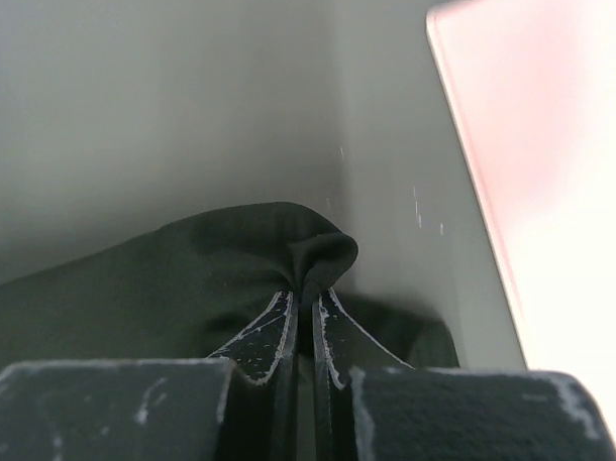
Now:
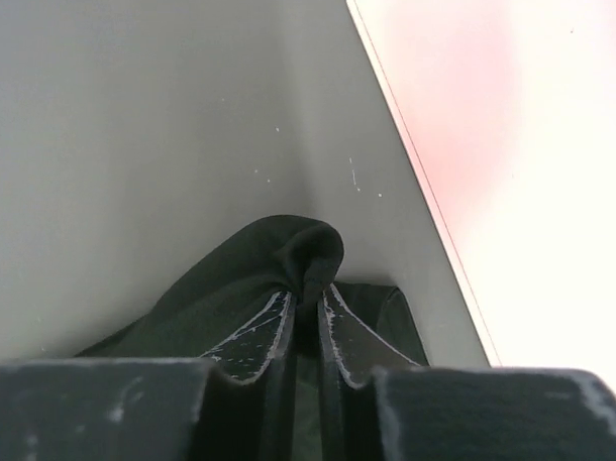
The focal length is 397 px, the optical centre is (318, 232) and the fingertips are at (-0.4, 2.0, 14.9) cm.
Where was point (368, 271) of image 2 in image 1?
[412, 301]
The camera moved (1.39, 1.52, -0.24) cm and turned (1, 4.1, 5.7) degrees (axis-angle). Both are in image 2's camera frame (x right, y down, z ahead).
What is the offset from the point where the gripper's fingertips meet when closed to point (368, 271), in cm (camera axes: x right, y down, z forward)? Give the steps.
Match in image 1: (412, 301)
Lens distortion: small
Without the rotation = (412, 301) rotated by (-1, -4.1, -5.7) degrees = (389, 299)
Shift in y = 299 − 271 = 28 px
Pixels from centre = 299 − 232 = 67 px
Depth = (focal length × move down − pixels from centre × move ahead) ÷ shift = (397 × 1.52 − 67 × (-0.24)) ÷ 28 = (603.44 − (-16.08)) ÷ 28 = 619.52 ÷ 28 = 22.1 cm
Right of the camera = (x − centre x) × depth ÷ focal length = (368 − 318) × 22.1 ÷ 397 = 2.8 cm
Down from the camera = (y − centre y) × depth ÷ focal length = (271 − 232) × 22.1 ÷ 397 = 2.2 cm
From the fingertips = (right, down, depth) − fingertips = (2.8, 2.2, 22.1) − (-0.4, 2.0, 14.9) = (3.2, 0.2, 7.2) cm
Between the fingers? no
